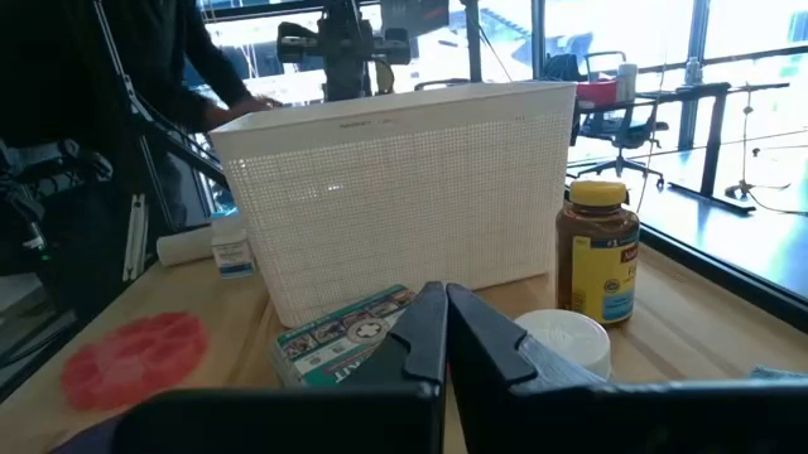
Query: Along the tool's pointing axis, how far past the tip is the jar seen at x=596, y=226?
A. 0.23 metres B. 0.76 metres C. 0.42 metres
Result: A.
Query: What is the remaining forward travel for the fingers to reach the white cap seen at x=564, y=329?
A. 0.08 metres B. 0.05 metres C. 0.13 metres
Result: A.
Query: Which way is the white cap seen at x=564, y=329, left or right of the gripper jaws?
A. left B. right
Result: B.
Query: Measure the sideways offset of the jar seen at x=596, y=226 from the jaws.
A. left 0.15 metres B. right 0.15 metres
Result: B.
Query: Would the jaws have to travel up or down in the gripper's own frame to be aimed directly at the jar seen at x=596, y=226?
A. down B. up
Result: A.
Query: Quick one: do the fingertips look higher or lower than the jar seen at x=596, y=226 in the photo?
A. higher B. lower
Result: B.
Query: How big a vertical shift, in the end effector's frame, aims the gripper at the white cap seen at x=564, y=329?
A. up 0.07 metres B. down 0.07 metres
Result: B.
